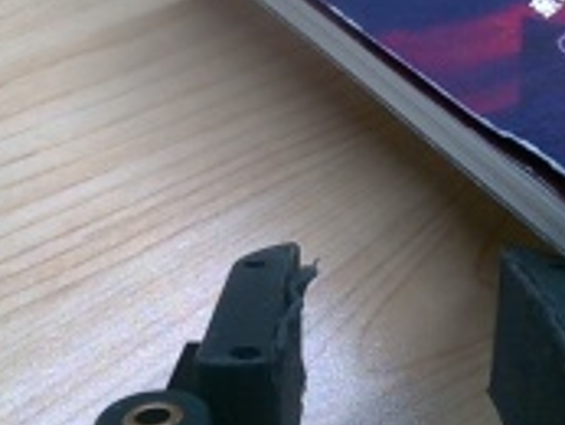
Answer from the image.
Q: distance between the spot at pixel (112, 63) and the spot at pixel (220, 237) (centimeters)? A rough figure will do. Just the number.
6
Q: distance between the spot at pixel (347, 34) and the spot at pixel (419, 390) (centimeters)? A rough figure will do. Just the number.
6
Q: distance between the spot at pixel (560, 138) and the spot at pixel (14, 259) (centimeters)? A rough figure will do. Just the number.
11
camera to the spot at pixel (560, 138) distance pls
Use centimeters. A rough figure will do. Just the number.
8
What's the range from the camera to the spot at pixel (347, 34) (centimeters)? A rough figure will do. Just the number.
10
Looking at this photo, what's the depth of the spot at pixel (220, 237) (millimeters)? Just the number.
146
